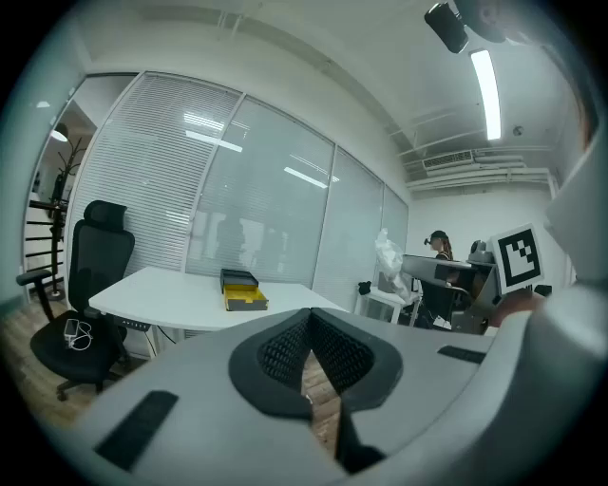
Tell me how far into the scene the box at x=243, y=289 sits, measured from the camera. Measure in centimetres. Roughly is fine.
75 centimeters

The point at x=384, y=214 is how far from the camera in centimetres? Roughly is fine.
198 centimeters

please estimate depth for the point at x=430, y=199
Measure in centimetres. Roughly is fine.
236 centimeters

